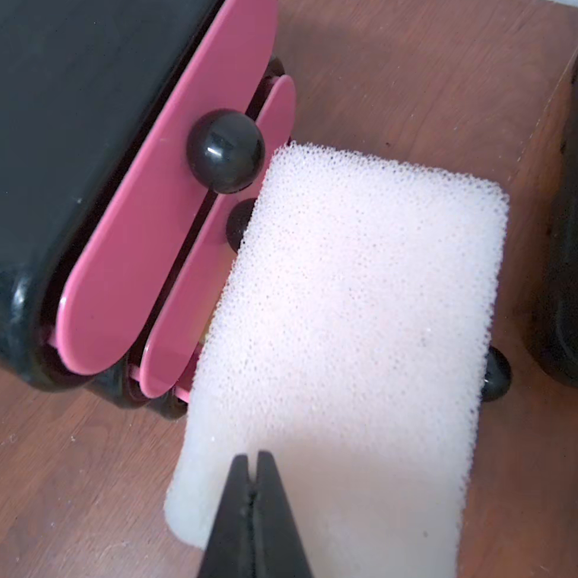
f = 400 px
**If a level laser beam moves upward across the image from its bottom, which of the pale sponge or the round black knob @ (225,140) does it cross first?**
The pale sponge.

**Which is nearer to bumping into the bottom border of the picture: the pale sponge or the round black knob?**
The pale sponge.

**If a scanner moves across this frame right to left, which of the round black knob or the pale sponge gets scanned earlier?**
The pale sponge.

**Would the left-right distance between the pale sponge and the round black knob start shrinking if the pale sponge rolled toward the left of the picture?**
Yes.

